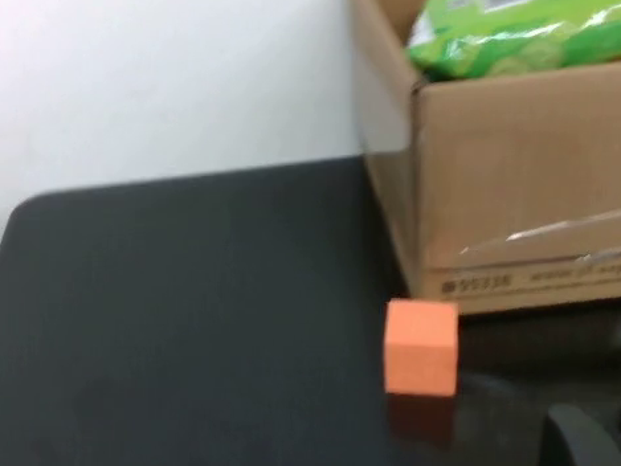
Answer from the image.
Input: Which of pixel <388, 68> and pixel <235, 205> is at the front, depth-wise?
Output: pixel <388, 68>
Input: Is pixel <391, 405> farther from the camera than pixel <166, 103>? (yes/no)
Output: No
Input: Estimate the real-world distance between pixel <166, 103> and pixel <391, 405>. Measure in cm. Leave out the unit.
Output: 31.5
Input: Estimate the camera's range to pixel <430, 154>. Measure in cm. Leave out the unit.
Output: 41.1
